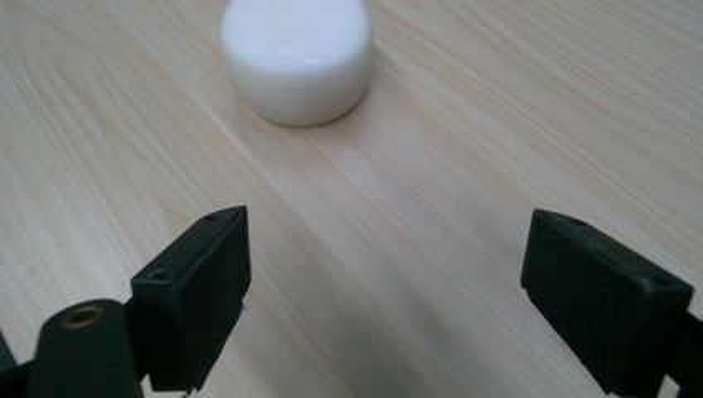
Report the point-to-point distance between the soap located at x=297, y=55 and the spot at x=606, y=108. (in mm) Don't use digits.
one hundred fifty-four millimetres

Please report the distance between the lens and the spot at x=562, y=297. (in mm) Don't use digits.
eighty-one millimetres

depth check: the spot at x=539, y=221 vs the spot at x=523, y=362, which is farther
the spot at x=523, y=362

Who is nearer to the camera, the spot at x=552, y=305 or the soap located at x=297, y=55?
the spot at x=552, y=305

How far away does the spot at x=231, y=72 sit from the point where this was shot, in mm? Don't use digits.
one hundred forty-seven millimetres

